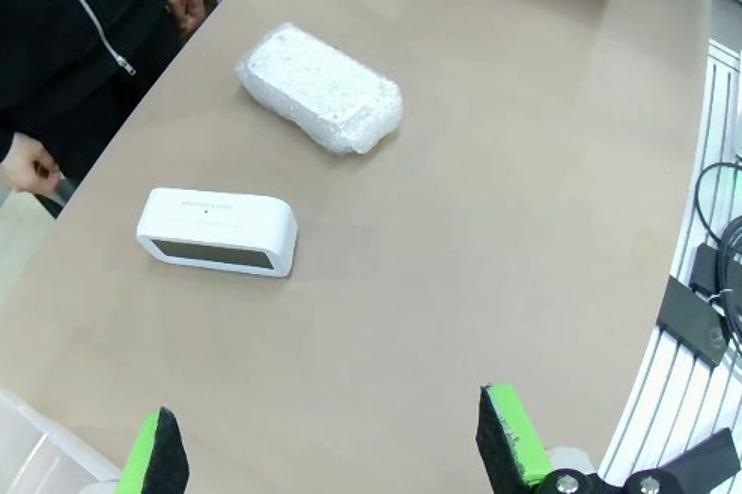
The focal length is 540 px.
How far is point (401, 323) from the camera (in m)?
0.47
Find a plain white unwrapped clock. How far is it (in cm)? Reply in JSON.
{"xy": [215, 231], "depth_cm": 45.0}
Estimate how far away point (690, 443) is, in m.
0.50
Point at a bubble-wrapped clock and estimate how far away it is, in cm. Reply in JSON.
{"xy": [322, 91], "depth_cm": 50.6}
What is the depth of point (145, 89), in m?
0.77
